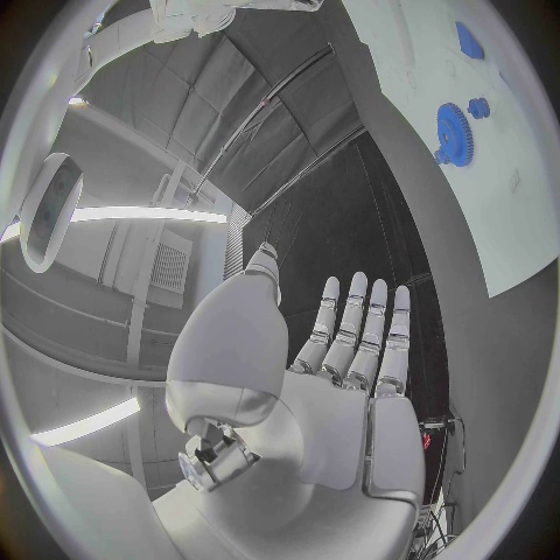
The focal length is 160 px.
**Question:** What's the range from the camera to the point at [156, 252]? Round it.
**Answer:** Estimated at 144 centimeters.

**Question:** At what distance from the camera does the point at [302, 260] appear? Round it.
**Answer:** The camera is 87 centimeters from the point at [302, 260].

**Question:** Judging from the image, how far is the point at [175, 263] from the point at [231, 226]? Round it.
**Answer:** Best guess: 78 centimeters.

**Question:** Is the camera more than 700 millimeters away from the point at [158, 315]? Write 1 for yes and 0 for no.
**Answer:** 1

